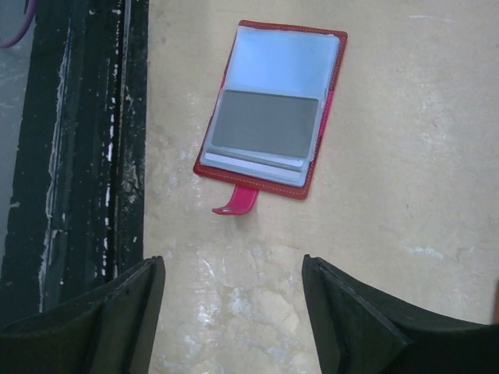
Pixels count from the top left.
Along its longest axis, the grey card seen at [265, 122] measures 9 centimeters.
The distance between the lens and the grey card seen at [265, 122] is 29 centimeters.
